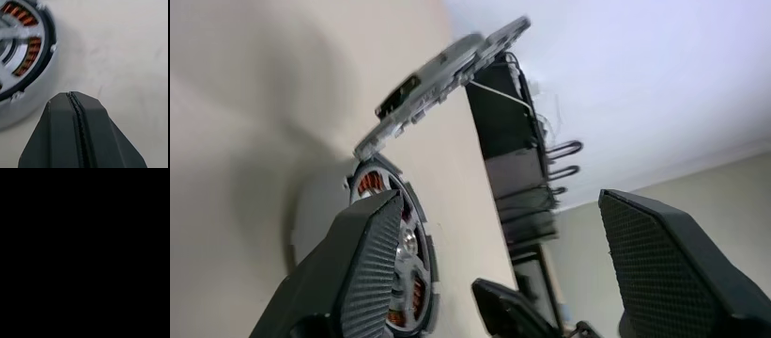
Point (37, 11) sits 16.6 cm from the camera.
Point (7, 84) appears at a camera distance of 13.7 cm.
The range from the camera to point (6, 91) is 13.4 cm.
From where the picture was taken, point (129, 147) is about 7.2 cm away.
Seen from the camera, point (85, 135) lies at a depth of 7.1 cm.
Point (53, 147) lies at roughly 6.6 cm from the camera.
